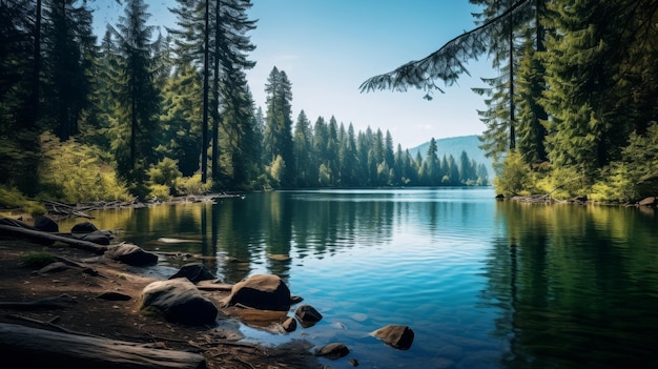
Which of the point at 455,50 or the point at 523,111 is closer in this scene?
the point at 455,50

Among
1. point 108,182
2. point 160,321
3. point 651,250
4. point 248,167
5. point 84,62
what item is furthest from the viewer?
point 248,167

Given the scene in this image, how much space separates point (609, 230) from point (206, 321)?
17.5m

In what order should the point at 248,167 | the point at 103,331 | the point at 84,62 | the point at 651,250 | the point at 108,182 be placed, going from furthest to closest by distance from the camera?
the point at 248,167, the point at 84,62, the point at 108,182, the point at 651,250, the point at 103,331

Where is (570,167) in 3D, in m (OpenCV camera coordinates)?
(19.83, -1.38, 34.00)

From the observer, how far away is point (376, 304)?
8.52 metres

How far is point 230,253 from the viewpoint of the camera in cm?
1372

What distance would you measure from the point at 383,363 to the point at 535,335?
2.64 metres

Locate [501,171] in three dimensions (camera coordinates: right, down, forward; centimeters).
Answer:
(1827, -133, 4372)

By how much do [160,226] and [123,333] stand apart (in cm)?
1502

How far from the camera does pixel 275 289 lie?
8.22m

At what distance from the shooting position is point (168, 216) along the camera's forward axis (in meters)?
24.9

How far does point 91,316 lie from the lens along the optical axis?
20.5 ft

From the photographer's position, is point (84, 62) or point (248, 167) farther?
point (248, 167)

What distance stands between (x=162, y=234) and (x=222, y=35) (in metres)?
33.7

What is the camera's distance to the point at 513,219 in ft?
77.5

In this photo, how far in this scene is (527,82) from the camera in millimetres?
41719

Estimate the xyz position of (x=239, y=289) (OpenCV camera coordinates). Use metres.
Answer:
(-1.84, 2.15, 8.48)

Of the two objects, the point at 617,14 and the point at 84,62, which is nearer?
the point at 617,14

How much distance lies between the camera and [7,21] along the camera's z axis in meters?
24.3

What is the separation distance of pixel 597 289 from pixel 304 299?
645 cm

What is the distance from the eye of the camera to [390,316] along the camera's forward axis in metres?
7.73

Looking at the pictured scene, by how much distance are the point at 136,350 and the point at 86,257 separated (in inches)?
341
